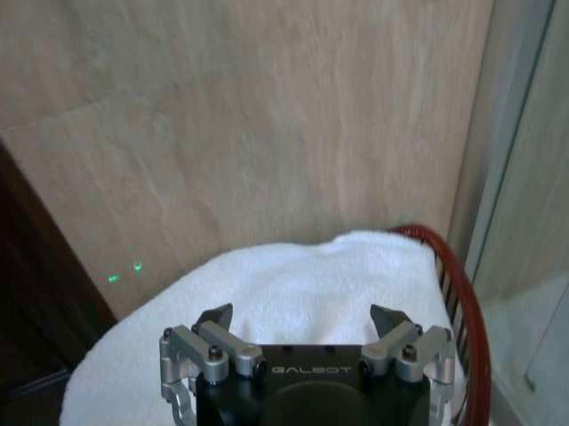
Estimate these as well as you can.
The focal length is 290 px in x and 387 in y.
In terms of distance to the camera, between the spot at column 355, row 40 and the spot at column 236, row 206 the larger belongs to the spot at column 236, row 206.
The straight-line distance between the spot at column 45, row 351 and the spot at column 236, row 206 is 17.4 inches.
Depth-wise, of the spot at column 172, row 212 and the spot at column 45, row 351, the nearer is the spot at column 172, row 212.
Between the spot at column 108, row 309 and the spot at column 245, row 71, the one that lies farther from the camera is the spot at column 108, row 309.
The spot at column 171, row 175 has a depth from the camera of 11.1 inches.
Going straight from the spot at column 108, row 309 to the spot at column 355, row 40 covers 14.0 inches.
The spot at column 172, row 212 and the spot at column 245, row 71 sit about 5.3 inches from each other.
